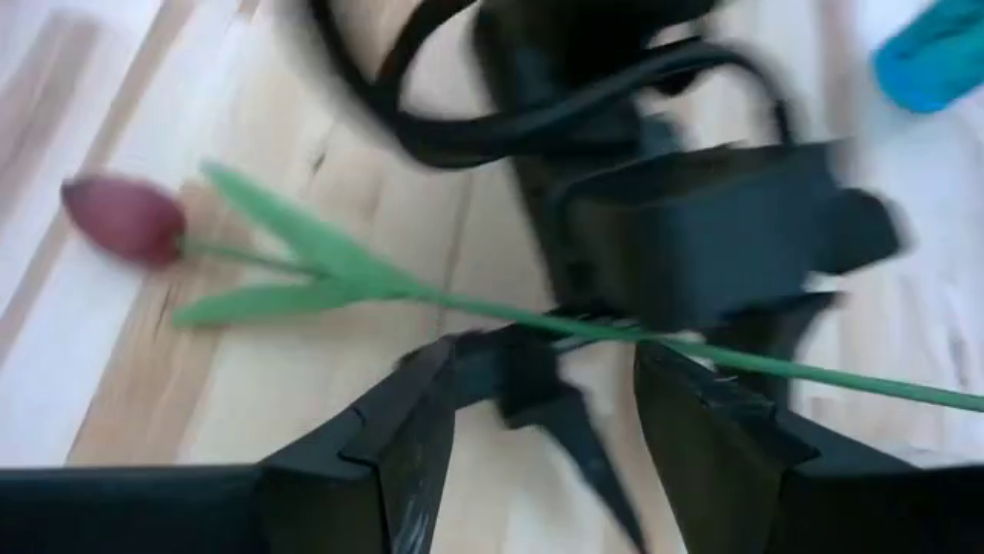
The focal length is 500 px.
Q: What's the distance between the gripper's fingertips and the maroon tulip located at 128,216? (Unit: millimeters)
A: 200
